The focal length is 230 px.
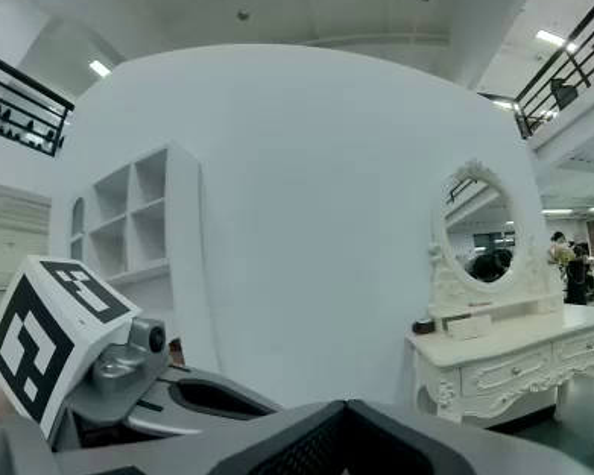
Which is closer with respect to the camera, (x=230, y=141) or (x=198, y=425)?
(x=198, y=425)

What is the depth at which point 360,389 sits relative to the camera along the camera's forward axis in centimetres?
94.8

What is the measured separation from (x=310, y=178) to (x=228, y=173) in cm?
48.0

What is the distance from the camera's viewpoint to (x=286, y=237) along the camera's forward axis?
120.0cm

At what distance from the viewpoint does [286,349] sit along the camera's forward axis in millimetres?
1076

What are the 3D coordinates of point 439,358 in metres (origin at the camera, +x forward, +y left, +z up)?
(0.558, -0.442, -0.377)

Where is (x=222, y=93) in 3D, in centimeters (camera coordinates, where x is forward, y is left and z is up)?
(152.3, 53.2, 98.3)

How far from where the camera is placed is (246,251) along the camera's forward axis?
1.234 metres

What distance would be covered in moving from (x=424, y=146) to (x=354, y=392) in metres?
1.386

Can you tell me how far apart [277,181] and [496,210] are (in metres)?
1.340

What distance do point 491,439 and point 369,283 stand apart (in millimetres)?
1064

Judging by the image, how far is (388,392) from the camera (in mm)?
912

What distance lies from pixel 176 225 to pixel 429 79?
1.691 metres

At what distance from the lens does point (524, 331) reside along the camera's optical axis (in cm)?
54.8

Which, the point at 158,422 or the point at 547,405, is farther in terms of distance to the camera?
the point at 547,405

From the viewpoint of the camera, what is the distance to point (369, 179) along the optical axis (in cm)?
116.3

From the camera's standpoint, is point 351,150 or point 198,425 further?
point 351,150

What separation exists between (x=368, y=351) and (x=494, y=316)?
66.4 cm

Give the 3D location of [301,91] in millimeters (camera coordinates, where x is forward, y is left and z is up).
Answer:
(1382, 6, 908)

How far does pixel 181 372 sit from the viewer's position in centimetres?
15.8

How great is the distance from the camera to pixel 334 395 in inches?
38.23
